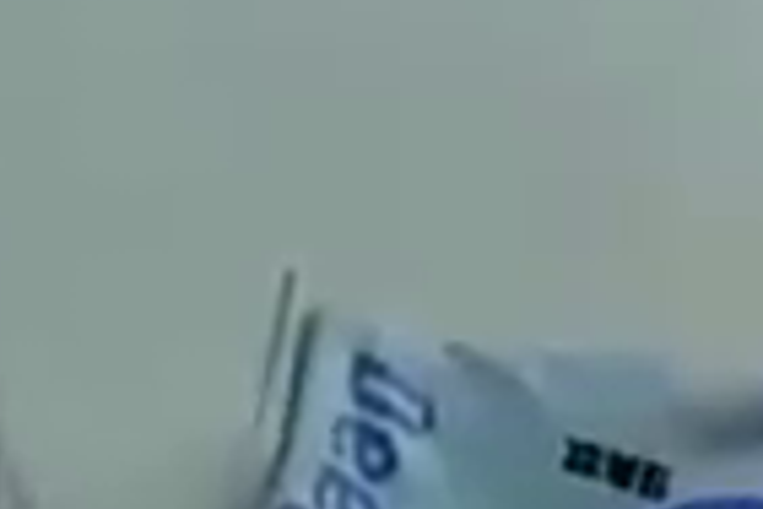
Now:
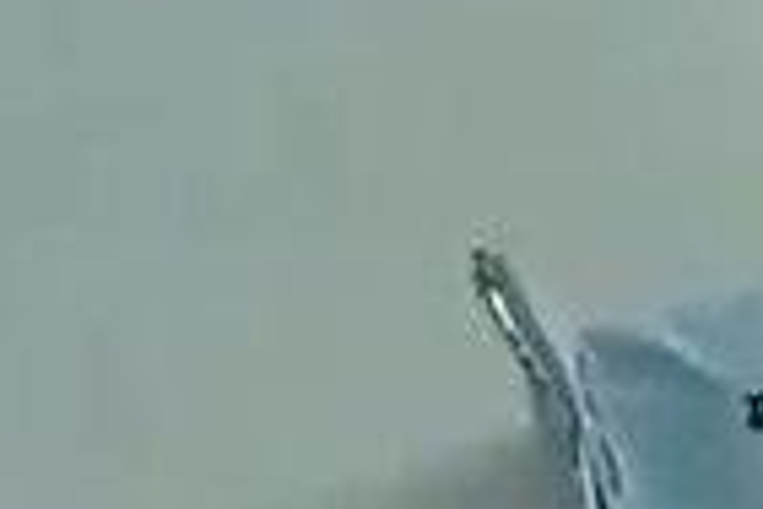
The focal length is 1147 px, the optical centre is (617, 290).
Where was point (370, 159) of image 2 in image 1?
[598, 161]
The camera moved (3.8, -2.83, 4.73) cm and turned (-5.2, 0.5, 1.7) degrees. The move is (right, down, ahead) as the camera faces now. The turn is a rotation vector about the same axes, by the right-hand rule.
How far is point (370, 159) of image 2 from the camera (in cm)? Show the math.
Same point in image 1: (598, 161)
Lens distortion: small
Corrected for the turn = (598, 161) rotated by (5.2, -0.5, -1.7) degrees = (582, 55)
Disparity in x = 582 − 370 = 212 px
Pixels from centre = 582 − 617 = -35 px
Depth = (focal length × move right − pixels from centre × move ahead) ÷ disparity = (1147 × 3.8 − (-35) × 4.73) ÷ 212 = (4358.6 − (-165.55)) ÷ 212 = 4524.15 ÷ 212 = 21.3 cm
